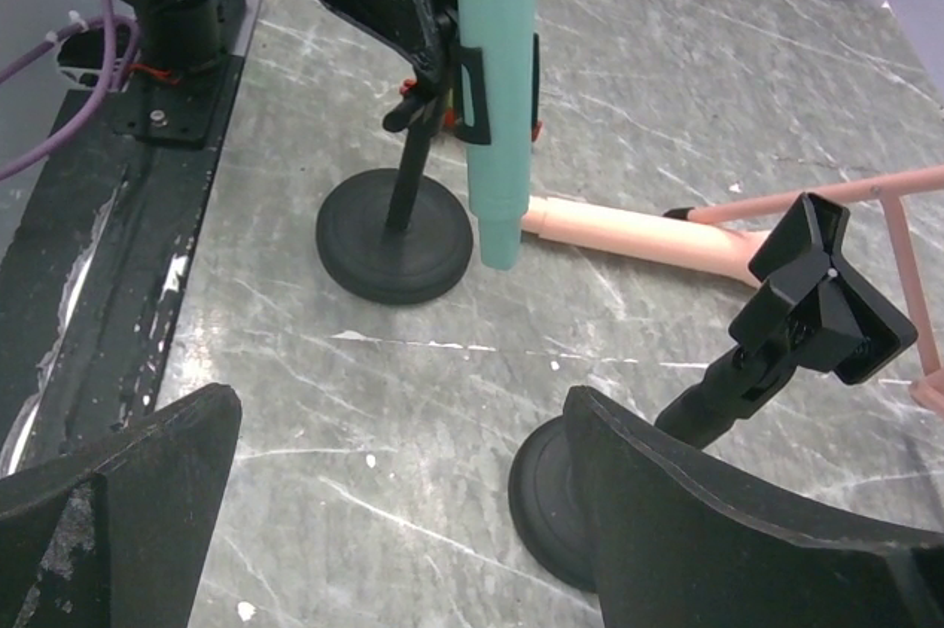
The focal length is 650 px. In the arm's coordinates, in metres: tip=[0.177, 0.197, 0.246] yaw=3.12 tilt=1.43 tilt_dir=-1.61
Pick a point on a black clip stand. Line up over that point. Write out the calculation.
Black clip stand: pixel (819, 325)
Spot straight below the gripper: (355, 589)
Error right in the image ≈ 0.135 m
Error up in the image ≈ 0.044 m
Image right, in the arm's axes = (cos(yaw), sin(yaw)) = (cos(3.12), sin(3.12)) = (-1.000, 0.022)
Image up, in the arm's axes = (-sin(yaw), cos(yaw)) = (-0.022, -1.000)
Move = error right * image right + error up * image up = 0.135 * (-1.000, 0.022) + 0.044 * (-0.022, -1.000) = (-0.136, -0.041) m
Goal = tip + move = (0.177, 0.197) + (-0.136, -0.041) = (0.041, 0.156) m
Distance to move = sqrt((-0.136)^2 + (-0.041)^2) = 0.142 m
Lined up before the move (within 0.02 m)? 0.142 >= 0.02, so no
